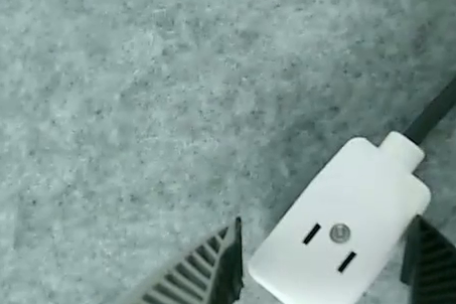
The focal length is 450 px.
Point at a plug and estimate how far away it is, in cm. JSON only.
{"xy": [335, 239], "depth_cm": 12.4}
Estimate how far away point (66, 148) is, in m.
0.155
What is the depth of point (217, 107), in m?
0.146
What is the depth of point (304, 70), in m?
0.141
